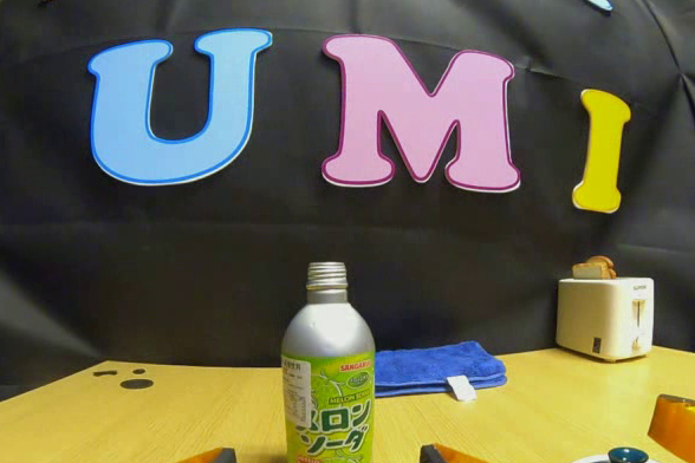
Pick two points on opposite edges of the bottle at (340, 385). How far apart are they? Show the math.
Real span ≈ 4.8 cm
Opposite edges: (284, 385), (374, 385)
Span in pixels = 374 − 284 = 90 px
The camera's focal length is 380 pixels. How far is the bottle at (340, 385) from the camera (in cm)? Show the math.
Depth = focal length × real span ÷ span in pixels = 380 × 4.8 ÷ 90 = 20.3 cm
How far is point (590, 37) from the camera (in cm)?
45.0
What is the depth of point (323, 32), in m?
0.433
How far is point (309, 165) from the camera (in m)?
0.470
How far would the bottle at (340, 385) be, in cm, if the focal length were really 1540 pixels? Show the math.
Depth = focal length × real span ÷ span in pixels = 1540 × 4.8 ÷ 90 = 82.1 cm
